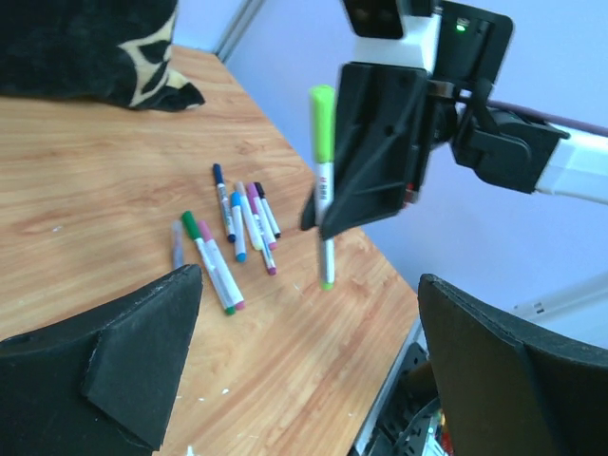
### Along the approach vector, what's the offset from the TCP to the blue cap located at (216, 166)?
34.4 cm

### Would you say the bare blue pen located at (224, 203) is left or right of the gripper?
left

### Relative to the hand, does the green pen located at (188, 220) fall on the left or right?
left

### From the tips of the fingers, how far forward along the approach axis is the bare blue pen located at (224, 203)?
27.4 cm

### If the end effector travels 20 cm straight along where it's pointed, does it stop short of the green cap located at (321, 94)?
no

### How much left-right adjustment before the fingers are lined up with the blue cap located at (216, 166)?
14.7 cm to the left

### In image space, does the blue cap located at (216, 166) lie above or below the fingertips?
above

